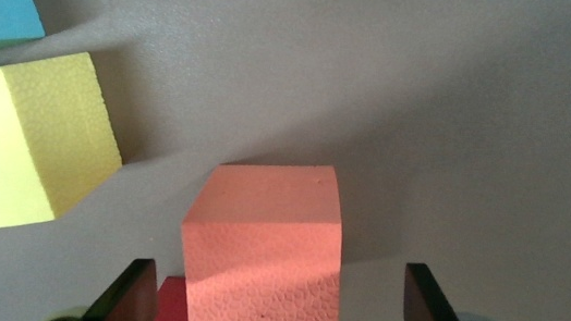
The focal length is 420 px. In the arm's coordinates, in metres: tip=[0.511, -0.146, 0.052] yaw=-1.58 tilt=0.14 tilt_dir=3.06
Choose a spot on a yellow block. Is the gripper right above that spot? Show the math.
Yellow block: pixel (26, 143)
Going straight down, the gripper lands at: (280, 284)
Error right in the picture ≈ -0.090 m
Error up in the picture ≈ 0.058 m
Picture right, in the arm's axes = (cos(yaw), sin(yaw)) = (cos(-1.58), sin(-1.58)) = (-0.009, -1.000)
Picture up, in the arm's axes = (-sin(yaw), cos(yaw)) = (1.000, -0.009)
Move = error right * picture right + error up * picture up = -0.090 * (-0.009, -1.000) + 0.058 * (1.000, -0.009) = (0.059, 0.089) m
New position = tip + move = (0.511, -0.146) + (0.059, 0.089) = (0.570, -0.057) m
Distance to move = sqrt(0.059^2 + 0.089^2) = 0.107 m
Lined up (within 0.02 m)? 0.107 >= 0.02, so no
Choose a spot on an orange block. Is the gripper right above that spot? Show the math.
Orange block: pixel (264, 260)
Going straight down, the gripper lands at: (280, 284)
Error right in the picture ≈ -0.005 m
Error up in the picture ≈ 0.012 m
Picture right, in the arm's axes = (cos(yaw), sin(yaw)) = (cos(-1.58), sin(-1.58)) = (-0.009, -1.000)
Picture up, in the arm's axes = (-sin(yaw), cos(yaw)) = (1.000, -0.009)
Move = error right * picture right + error up * picture up = -0.005 * (-0.009, -1.000) + 0.012 * (1.000, -0.009) = (0.012, 0.005) m
New position = tip + move = (0.511, -0.146) + (0.012, 0.005) = (0.523, -0.141) m
Distance to move = sqrt(0.012^2 + 0.005^2) = 0.013 m
Lined up (within 0.02 m)? 0.013 < 0.02, so yes
